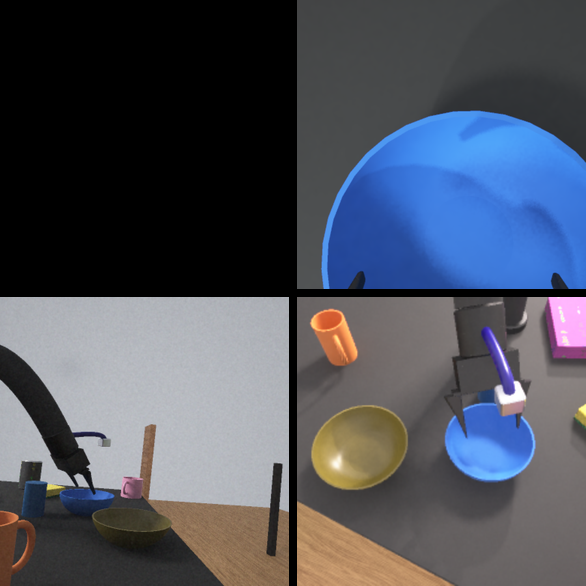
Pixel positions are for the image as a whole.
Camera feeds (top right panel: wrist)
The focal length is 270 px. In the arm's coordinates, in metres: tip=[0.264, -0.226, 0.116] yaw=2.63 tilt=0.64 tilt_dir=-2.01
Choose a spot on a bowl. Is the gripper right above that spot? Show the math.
Bowl: at (474, 222)
Spot straight below the gripper: (461, 247)
Gap right in the image ≈ 0.010 m
Gap up in the image ≈ 0.017 m
Image right, in the arm's axes = (cos(yaw), sin(yaw)) = (cos(2.63), sin(2.63)) = (-0.872, 0.490)
Image up, in the arm's axes = (-sin(yaw), cos(yaw)) = (-0.490, -0.872)
Move = gap right × image right + gap up × image up = 0.010 × (-0.872, 0.490) + 0.017 × (-0.490, -0.872) = (-0.017, -0.010) m
New position = tip + move = (0.264, -0.226) + (-0.017, -0.010) = (0.247, -0.236) m
Distance to move = √((-0.017)² + (-0.010)²) = 0.01972 m
Lined up (within 0.02 m)? 0.01972 < 0.02, so yes
